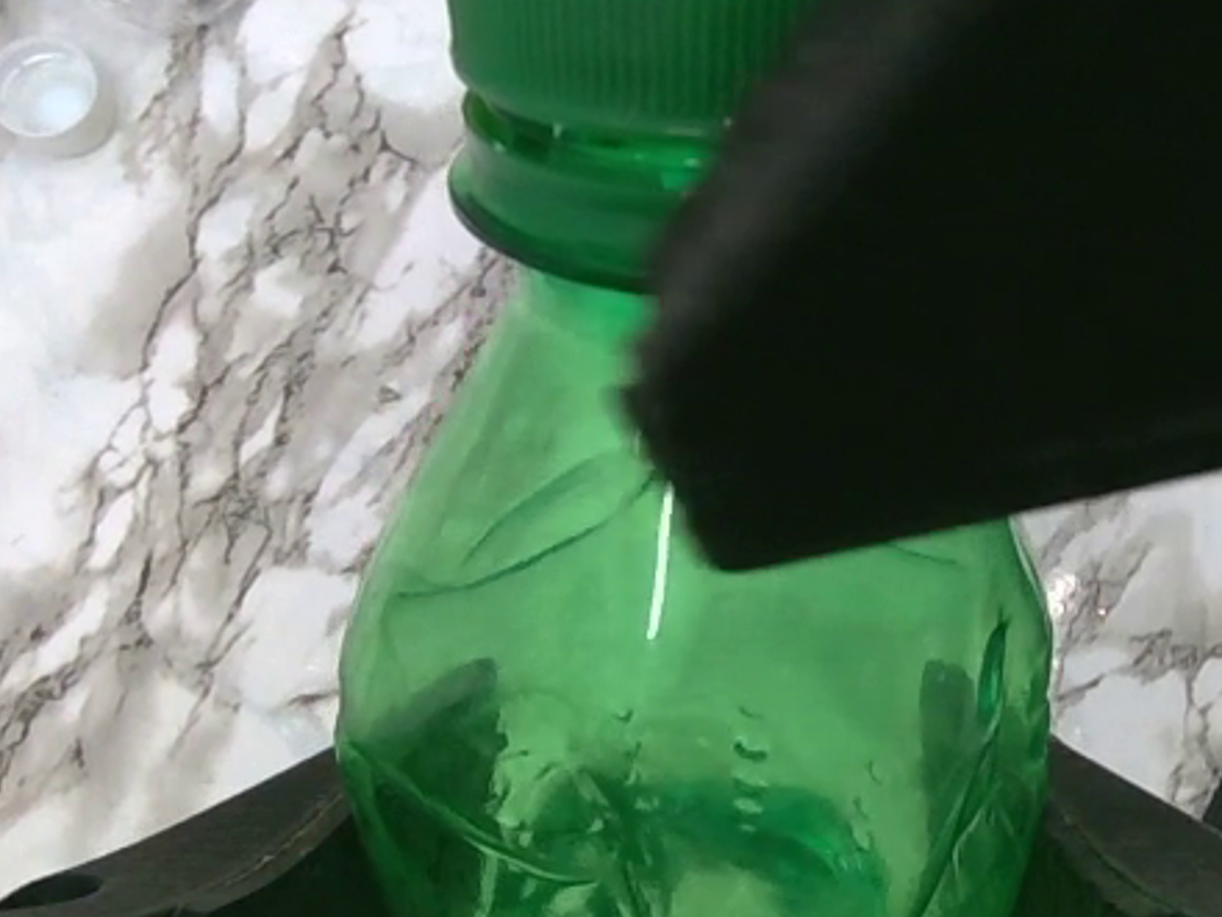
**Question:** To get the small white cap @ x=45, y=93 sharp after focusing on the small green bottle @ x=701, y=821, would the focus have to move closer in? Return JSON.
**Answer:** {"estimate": "no"}

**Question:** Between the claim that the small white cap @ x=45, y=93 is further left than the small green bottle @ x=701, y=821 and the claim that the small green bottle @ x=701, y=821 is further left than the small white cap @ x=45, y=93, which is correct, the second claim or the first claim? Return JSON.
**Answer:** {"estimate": "the first claim"}

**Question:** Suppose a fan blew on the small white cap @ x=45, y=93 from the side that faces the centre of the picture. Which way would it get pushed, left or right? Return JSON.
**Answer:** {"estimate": "left"}

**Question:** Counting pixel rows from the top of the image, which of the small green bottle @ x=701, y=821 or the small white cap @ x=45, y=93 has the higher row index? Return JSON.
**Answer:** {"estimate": "the small green bottle"}

